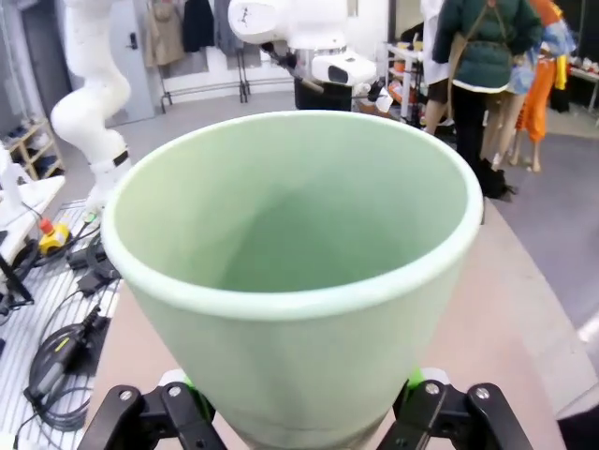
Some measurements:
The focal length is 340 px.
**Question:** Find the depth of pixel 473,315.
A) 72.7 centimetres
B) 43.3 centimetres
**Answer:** B) 43.3 centimetres

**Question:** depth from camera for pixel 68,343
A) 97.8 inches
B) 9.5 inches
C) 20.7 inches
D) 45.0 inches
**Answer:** C) 20.7 inches

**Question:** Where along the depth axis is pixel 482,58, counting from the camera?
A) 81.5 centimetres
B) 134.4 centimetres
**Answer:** B) 134.4 centimetres

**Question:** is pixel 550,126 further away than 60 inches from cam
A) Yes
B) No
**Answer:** A) Yes

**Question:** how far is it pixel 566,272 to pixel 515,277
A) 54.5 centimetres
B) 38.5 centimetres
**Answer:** B) 38.5 centimetres

